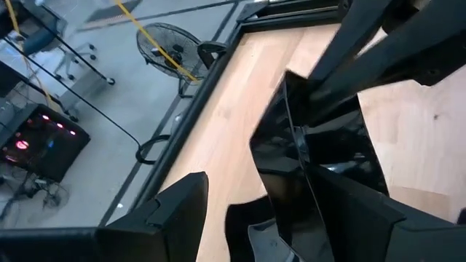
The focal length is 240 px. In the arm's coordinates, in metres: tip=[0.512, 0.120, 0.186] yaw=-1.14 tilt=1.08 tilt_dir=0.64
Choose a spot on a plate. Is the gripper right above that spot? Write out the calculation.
Plate: at (313, 156)
Spot straight below the gripper: (257, 176)
Offset right in the picture ≈ 0.026 m
Offset up in the picture ≈ 0.019 m
Picture right, in the arm's axes = (cos(yaw), sin(yaw)) = (cos(-1.14), sin(-1.14)) = (0.418, -0.909)
Picture up, in the arm's axes = (-sin(yaw), cos(yaw)) = (0.909, 0.418)
Move = offset right × picture right + offset up × picture up = 0.026 × (0.418, -0.909) + 0.019 × (0.909, 0.418) = (0.028, -0.016) m
Target = tip + move = (0.512, 0.120) + (0.028, -0.016) = (0.540, 0.104) m
Length of the move = √(0.028² + (-0.016)²) = 0.032 m
Lined up (within 0.02 m)? 0.032 ≥ 0.02, so no
